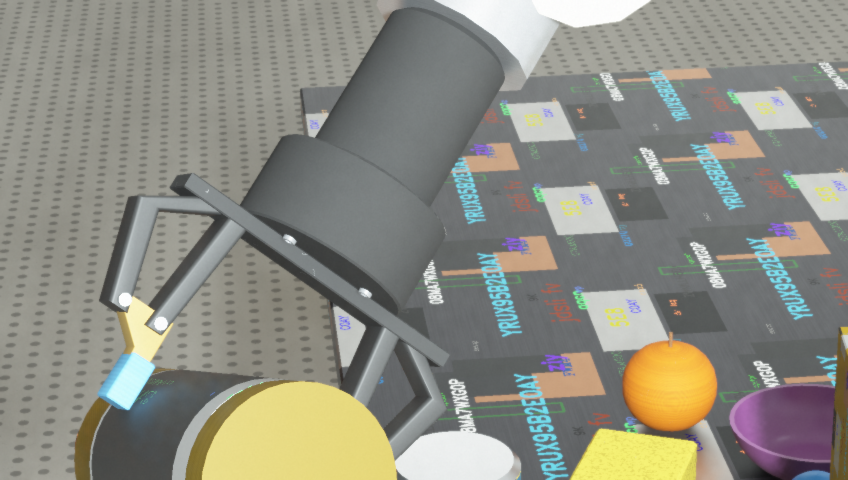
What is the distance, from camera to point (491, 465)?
1214mm

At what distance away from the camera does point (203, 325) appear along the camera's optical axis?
3351mm

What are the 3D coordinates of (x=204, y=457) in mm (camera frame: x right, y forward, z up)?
(-66, 665, -65)

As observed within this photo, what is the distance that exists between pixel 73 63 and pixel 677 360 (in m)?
3.226

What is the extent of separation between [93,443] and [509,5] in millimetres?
211

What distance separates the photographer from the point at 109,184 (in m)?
3.897

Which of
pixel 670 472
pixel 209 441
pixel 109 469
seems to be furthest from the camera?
pixel 670 472

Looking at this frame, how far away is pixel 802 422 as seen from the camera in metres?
1.463

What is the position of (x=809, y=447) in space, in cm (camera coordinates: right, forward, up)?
(25.2, 144.7, -13.5)

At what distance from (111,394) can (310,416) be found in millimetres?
97

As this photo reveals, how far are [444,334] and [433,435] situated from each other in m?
0.380

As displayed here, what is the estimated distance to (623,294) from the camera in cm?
168.4

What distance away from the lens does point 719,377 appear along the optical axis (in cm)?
155.2

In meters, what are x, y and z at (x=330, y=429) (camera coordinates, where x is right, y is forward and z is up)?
(-0.029, 0.681, -0.058)

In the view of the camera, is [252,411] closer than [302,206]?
Yes

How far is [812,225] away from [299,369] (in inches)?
59.14

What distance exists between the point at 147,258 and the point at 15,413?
553 millimetres

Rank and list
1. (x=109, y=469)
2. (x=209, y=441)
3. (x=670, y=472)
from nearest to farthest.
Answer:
(x=209, y=441) → (x=109, y=469) → (x=670, y=472)

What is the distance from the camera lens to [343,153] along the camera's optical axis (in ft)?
2.495

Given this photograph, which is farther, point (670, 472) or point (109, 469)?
point (670, 472)

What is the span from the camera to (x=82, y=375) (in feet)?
10.503

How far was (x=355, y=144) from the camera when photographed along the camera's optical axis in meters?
0.773
